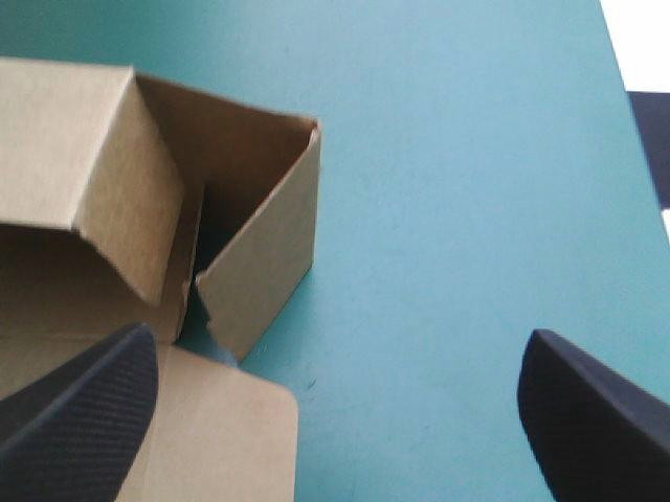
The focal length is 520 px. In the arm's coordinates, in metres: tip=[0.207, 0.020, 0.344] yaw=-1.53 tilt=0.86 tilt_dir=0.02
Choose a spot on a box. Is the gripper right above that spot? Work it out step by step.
Box: at (124, 161)
Where the gripper would land: (321, 458)
Offset right in the picture ≈ -0.118 m
Offset up in the picture ≈ 0.141 m
Picture right, in the arm's axes = (cos(yaw), sin(yaw)) = (cos(-1.53), sin(-1.53)) = (0.041, -0.999)
Picture up, in the arm's axes = (-sin(yaw), cos(yaw)) = (0.999, 0.041)
Move = offset right · picture right + offset up · picture up = -0.118 · (0.041, -0.999) + 0.141 · (0.999, 0.041) = (0.136, 0.124) m
Target = tip + move = (0.207, 0.020) + (0.136, 0.124) = (0.343, 0.144) m
Distance to move = √(0.136² + 0.124²) = 0.184 m
Lined up (within 0.02 m)? 0.184 ≥ 0.02, so no
